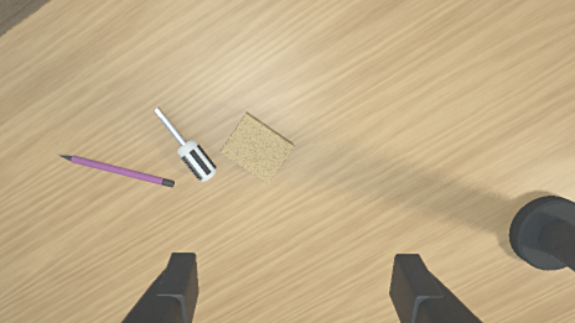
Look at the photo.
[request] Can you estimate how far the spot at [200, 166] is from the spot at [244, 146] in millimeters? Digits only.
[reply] 55
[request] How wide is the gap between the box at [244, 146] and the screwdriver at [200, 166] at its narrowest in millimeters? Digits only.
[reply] 15
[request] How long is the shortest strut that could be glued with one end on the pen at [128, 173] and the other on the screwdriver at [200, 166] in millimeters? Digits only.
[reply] 27
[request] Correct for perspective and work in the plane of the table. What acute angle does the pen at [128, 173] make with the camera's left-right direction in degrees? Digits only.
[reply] 16
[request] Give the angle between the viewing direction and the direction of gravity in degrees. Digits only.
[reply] 13
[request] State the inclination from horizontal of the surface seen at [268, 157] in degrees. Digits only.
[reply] 0
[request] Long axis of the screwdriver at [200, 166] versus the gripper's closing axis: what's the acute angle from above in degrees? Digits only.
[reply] 54
